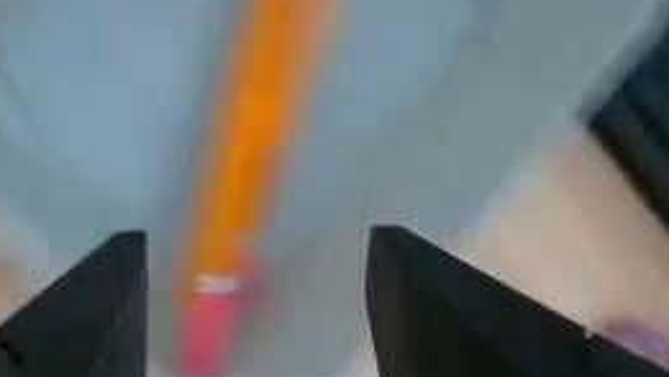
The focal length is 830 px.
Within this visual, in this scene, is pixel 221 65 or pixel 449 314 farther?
pixel 221 65

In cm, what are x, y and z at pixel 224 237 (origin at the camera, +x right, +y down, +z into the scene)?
(-3.8, 1.7, 28.3)

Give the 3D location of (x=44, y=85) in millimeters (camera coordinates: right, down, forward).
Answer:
(-95, -33, 260)

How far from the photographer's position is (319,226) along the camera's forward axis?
0.998ft

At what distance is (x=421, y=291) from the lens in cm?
9.0

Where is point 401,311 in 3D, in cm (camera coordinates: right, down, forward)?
(0.7, 1.3, 9.6)

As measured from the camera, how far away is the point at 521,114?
274 millimetres

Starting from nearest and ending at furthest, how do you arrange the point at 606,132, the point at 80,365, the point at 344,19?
the point at 80,365, the point at 344,19, the point at 606,132

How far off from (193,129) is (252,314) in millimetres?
67

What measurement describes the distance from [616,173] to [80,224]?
0.217 metres

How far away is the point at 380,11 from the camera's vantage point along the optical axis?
30.5cm

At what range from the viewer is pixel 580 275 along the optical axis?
355 mm

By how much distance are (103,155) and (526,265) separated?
0.563ft

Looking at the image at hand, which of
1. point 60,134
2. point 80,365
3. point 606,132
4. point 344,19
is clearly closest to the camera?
point 80,365

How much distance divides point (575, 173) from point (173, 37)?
6.77 inches

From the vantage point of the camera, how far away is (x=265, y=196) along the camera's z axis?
291mm

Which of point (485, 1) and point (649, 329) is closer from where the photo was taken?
point (485, 1)

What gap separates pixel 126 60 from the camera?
0.890 feet

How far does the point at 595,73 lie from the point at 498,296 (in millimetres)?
184

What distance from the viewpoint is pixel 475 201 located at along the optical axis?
10.41 inches

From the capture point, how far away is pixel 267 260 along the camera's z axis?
0.295m

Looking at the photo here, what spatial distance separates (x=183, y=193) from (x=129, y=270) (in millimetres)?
196

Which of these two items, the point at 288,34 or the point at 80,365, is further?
the point at 288,34
